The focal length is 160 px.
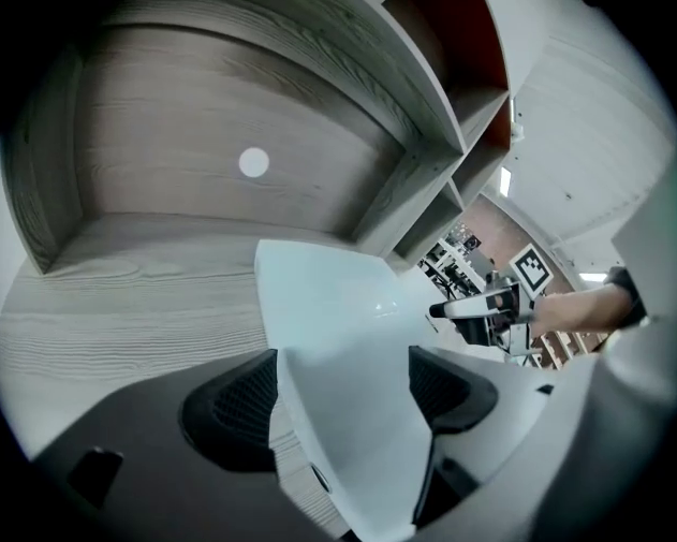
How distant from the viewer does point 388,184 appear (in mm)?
376

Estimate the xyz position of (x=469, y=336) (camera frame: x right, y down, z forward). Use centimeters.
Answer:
(20.9, 10.5, 20.6)

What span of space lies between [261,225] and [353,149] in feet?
0.795

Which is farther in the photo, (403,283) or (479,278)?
(479,278)

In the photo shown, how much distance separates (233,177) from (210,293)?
0.635ft

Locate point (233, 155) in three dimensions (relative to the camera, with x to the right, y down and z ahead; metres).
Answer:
(-0.165, -0.181, 0.197)

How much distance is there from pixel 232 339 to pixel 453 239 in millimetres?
2872

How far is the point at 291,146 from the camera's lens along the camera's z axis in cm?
23.2

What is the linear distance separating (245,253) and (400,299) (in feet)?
0.863

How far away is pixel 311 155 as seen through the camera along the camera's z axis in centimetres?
25.9

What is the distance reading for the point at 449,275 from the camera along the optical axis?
8.822ft

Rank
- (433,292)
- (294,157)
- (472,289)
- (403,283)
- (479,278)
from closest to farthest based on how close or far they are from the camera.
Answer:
1. (294,157)
2. (403,283)
3. (433,292)
4. (479,278)
5. (472,289)

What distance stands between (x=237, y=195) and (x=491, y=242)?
5.374 m

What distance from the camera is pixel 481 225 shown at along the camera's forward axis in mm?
3548

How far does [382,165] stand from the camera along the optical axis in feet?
1.117

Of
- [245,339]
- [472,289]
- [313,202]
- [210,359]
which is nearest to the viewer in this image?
[210,359]

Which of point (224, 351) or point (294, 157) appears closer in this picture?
point (224, 351)

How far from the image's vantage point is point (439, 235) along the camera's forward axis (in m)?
0.512

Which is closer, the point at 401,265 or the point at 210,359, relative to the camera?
the point at 210,359

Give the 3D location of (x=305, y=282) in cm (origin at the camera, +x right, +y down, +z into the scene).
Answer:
(-3.7, 1.3, 17.8)

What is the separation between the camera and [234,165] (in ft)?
0.689

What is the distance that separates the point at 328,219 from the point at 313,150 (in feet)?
0.559

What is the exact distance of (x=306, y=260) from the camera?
20.6 centimetres
